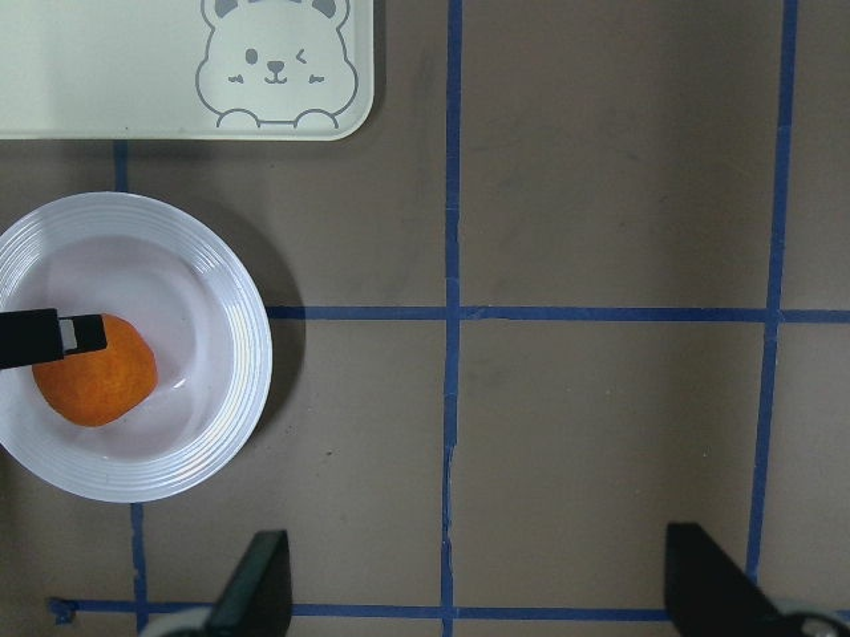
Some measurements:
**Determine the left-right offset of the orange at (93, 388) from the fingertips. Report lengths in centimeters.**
22.9 left

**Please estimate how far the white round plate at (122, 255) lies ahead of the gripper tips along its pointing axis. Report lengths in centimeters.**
28.5

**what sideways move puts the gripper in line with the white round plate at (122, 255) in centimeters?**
23.0 left

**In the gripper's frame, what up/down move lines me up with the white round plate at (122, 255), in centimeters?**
7.7 up

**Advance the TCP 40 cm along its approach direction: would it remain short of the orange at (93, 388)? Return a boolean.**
false

